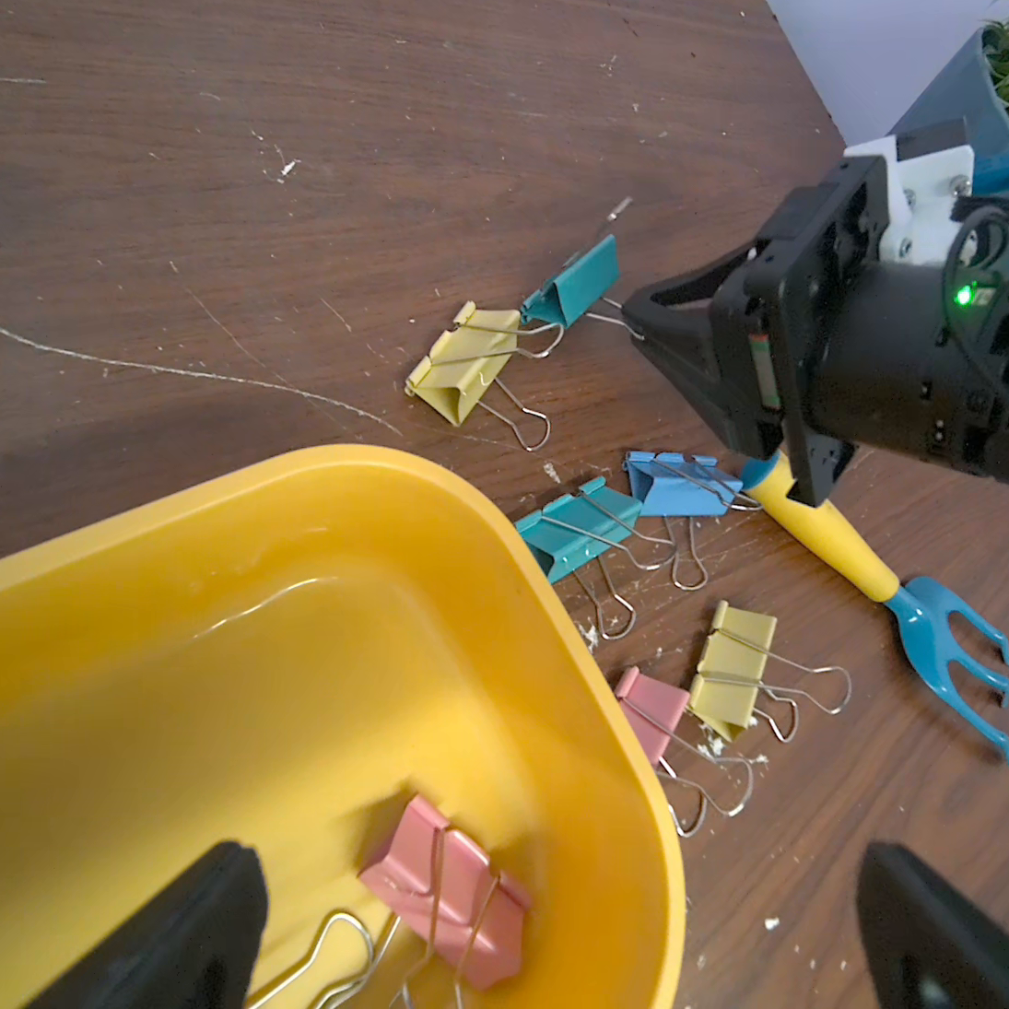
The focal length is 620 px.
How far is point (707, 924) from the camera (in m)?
0.235
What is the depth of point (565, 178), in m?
0.334
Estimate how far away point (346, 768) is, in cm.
19.5
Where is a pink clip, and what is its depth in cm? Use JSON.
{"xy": [441, 890], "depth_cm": 18.5}
